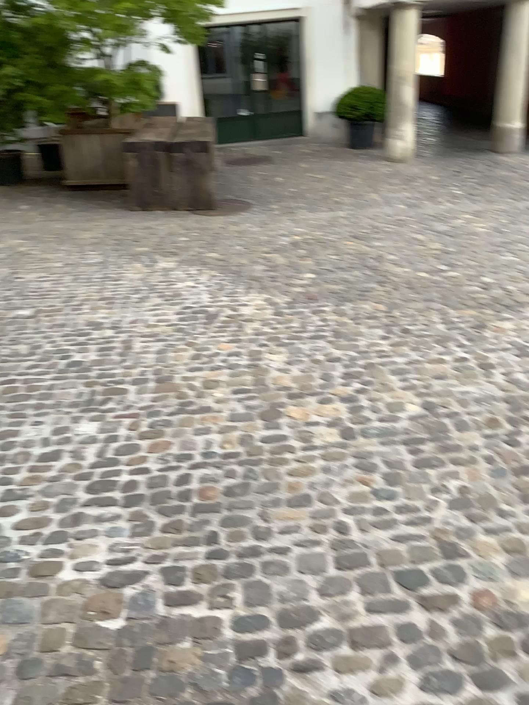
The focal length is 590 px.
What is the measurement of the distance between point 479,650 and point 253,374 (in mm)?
1761

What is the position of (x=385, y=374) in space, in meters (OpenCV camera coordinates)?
(0.62, 0.12, 3.03)

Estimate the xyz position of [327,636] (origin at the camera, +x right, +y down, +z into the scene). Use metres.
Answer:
(0.18, 0.81, 1.67)

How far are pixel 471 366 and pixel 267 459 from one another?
1312 mm

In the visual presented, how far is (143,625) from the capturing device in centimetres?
173

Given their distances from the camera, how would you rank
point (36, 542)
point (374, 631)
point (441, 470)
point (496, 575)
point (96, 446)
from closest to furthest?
1. point (374, 631)
2. point (496, 575)
3. point (36, 542)
4. point (441, 470)
5. point (96, 446)

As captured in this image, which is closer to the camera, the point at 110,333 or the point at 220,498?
the point at 220,498

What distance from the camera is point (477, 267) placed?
4500mm

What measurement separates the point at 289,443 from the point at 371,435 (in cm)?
36

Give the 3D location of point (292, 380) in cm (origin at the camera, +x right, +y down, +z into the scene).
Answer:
(14, 15, 302)

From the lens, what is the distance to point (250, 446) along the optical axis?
8.26 ft

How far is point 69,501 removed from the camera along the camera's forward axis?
7.32 feet

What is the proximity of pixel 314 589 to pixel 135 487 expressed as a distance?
0.84 metres

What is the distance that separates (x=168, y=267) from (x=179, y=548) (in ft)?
10.2

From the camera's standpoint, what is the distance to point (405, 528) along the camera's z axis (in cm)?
203

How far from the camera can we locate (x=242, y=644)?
65.2 inches

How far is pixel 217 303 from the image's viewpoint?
3994 mm

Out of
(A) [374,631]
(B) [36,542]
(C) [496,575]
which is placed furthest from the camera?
(B) [36,542]

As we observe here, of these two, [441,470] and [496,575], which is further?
[441,470]

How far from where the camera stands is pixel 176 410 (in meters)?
2.80

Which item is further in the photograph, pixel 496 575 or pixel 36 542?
pixel 36 542

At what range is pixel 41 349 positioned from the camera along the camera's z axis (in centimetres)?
344

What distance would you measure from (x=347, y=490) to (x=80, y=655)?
3.49 ft
